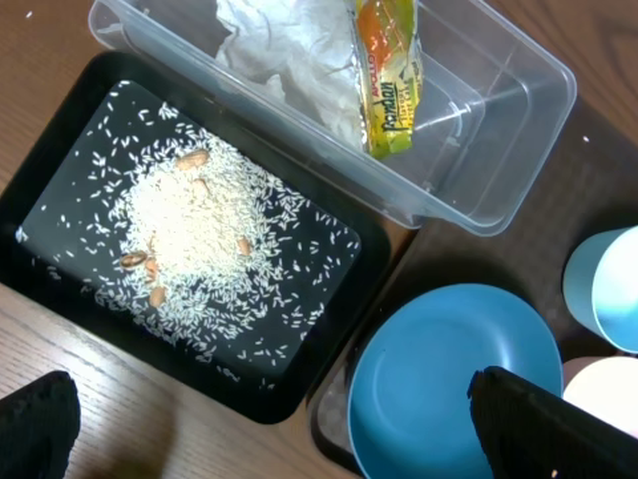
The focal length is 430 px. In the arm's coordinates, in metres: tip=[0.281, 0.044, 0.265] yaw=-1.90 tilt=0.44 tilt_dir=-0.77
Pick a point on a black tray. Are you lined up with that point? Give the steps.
Black tray: pixel (21, 268)
Going straight down, the gripper lands at: (206, 262)
Gap right in the image ≈ -0.144 m
Gap up in the image ≈ -0.004 m
Image right, in the arm's axes = (cos(yaw), sin(yaw)) = (cos(-1.90), sin(-1.90)) = (-0.323, -0.946)
Image up, in the arm's axes = (-sin(yaw), cos(yaw)) = (0.946, -0.323)
Move = gap right * image right + gap up * image up = -0.144 * (-0.323, -0.946) + (-0.004) * (0.946, -0.323) = (0.043, 0.138) m
New position = tip + move = (0.281, 0.044) + (0.043, 0.138) = (0.324, 0.182) m
Length of the move = sqrt(0.043^2 + 0.138^2) = 0.145 m
Lined up (within 0.02 m)? 0.145 >= 0.02, so no
